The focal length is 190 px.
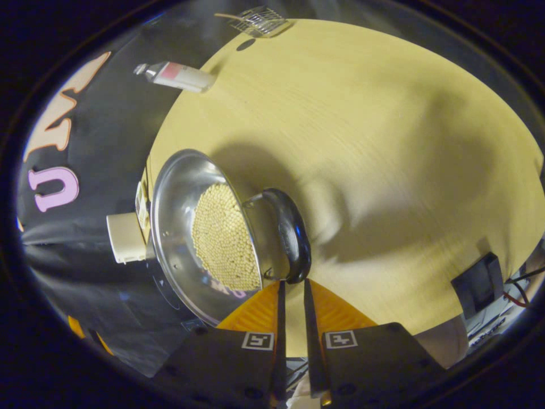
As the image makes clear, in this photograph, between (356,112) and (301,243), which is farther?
(356,112)

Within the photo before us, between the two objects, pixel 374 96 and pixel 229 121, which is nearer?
pixel 374 96

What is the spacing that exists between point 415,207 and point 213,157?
0.970 ft

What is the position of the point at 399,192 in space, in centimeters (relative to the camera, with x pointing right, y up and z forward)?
(11.3, 1.3, 13.4)

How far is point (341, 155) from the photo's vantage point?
0.167m

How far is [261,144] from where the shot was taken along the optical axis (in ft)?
0.747

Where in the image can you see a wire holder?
[261, 20]

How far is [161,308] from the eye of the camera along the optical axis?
63.4 cm

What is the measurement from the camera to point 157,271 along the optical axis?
1.394ft

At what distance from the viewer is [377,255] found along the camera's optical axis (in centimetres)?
14.7

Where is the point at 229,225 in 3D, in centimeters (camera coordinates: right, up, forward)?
(-6.3, -3.5, 26.1)

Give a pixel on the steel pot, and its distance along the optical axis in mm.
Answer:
[176, 226], 298 mm

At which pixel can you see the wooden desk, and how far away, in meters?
[381,159], 0.143 meters

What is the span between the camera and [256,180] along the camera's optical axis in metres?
0.233

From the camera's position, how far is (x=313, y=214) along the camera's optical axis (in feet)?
0.614

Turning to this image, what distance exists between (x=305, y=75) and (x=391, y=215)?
225 mm

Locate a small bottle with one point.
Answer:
[176,76]

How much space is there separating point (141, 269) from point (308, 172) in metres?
0.964

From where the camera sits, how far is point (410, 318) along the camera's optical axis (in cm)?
11.7

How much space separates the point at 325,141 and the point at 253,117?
0.405 feet

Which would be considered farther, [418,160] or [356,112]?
[356,112]
